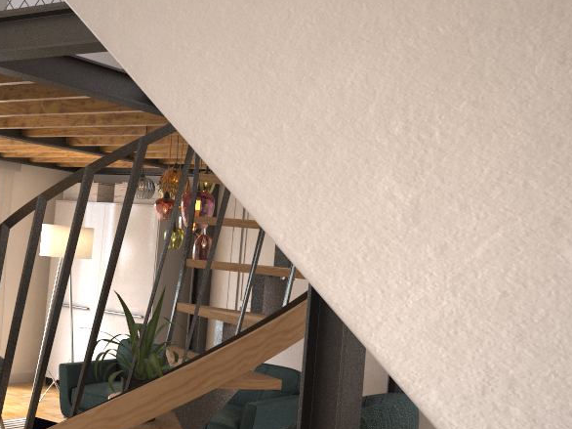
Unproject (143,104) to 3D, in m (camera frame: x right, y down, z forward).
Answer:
(-0.75, -0.58, 4.53)

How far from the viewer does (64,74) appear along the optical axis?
13.5 ft

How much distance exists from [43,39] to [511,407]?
321 cm

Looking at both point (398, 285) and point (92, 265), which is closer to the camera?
point (398, 285)

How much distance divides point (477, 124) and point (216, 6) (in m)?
0.20

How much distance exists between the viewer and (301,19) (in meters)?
0.52

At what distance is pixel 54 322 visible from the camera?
3546 millimetres

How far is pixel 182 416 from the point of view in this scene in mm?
3916

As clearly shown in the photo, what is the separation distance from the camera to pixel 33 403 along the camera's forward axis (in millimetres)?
3547

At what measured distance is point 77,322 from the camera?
8.93m

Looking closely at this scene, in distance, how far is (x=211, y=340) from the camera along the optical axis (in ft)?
28.6

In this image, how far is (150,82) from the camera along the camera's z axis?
0.58 m

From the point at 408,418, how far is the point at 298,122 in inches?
158

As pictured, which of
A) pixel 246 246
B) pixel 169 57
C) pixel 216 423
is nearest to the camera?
pixel 169 57

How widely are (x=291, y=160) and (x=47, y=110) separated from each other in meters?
5.06

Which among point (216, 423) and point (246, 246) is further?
point (246, 246)

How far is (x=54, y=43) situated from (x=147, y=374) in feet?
4.76

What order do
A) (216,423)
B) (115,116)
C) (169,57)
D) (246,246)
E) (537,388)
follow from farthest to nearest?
1. (246,246)
2. (216,423)
3. (115,116)
4. (169,57)
5. (537,388)

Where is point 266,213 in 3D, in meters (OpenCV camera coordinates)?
(-0.01, 0.00, 0.52)

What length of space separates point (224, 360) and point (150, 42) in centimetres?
299

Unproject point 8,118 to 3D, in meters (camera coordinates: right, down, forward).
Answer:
(-2.02, -0.70, 6.19)

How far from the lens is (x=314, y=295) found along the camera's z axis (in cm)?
258

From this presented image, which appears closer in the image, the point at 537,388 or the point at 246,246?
the point at 537,388
